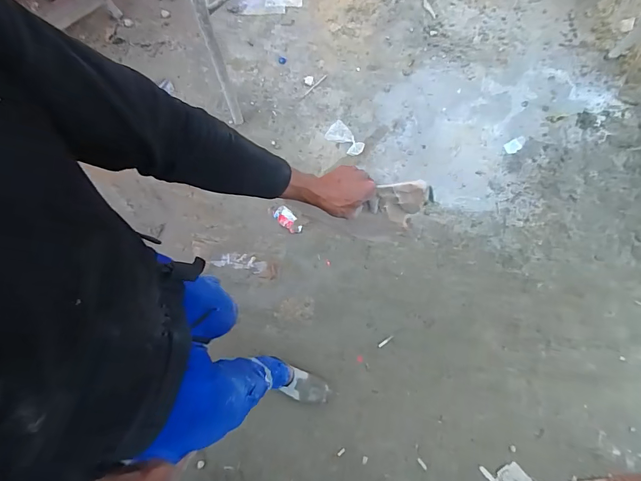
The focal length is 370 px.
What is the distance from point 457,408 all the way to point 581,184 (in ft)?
3.88

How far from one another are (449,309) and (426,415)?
0.41m

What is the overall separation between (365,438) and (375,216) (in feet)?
3.24

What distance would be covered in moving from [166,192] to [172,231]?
19.7 centimetres

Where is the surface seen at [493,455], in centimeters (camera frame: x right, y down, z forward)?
(63.2, 78.5, 136.4)

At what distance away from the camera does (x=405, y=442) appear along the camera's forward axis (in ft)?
4.49

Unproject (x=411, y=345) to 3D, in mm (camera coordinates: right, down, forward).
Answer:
(362, 414, 1478)

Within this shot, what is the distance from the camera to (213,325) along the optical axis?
28.42 inches

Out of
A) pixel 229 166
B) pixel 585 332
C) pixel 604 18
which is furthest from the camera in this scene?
pixel 604 18

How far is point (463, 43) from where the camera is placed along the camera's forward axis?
6.609 ft

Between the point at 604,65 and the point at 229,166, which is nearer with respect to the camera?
the point at 229,166

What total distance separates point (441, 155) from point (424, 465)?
1.33 meters

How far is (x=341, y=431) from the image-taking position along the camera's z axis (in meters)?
1.37

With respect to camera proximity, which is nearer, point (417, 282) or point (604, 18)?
point (417, 282)

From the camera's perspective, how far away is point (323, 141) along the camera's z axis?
1.81 meters

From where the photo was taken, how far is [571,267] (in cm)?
159.5

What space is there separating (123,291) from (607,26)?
2797mm

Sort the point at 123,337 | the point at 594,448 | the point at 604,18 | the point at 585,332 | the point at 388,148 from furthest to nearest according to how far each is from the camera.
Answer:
the point at 604,18, the point at 388,148, the point at 585,332, the point at 594,448, the point at 123,337

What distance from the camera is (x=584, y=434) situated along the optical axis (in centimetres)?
138.2

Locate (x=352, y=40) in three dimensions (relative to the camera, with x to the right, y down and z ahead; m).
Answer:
(0.175, -1.078, 2.015)

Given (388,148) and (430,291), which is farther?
(388,148)

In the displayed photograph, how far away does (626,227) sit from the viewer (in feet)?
5.49

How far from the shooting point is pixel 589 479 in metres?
1.33
